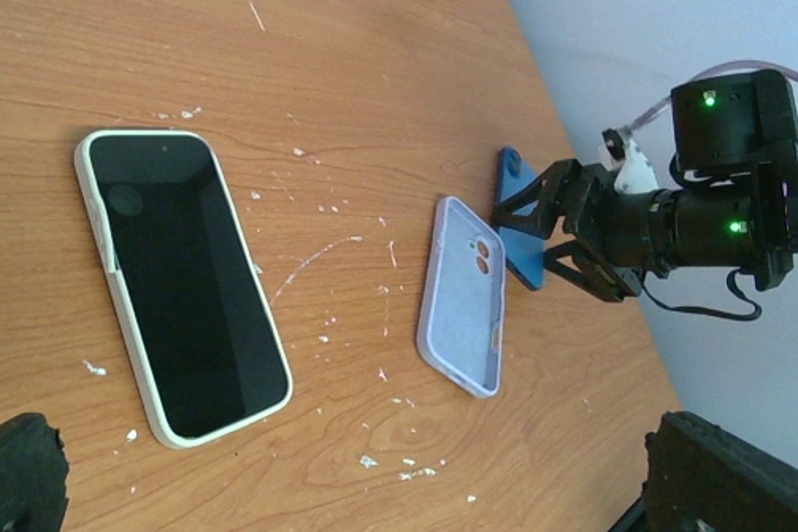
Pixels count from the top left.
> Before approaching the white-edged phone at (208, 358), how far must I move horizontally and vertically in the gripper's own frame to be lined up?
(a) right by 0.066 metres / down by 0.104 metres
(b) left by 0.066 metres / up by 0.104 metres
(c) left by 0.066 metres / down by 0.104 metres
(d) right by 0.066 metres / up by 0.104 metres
(c) left by 0.066 metres / down by 0.104 metres
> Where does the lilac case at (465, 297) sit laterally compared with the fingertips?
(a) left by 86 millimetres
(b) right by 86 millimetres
(b) right by 86 millimetres
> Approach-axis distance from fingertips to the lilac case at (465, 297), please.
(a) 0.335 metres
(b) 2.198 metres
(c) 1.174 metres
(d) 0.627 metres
(a) 0.335 metres
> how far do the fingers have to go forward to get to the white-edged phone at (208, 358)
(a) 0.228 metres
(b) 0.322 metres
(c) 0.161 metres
(c) 0.161 metres
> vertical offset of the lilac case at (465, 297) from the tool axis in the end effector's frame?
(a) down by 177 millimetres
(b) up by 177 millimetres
(a) down by 177 millimetres
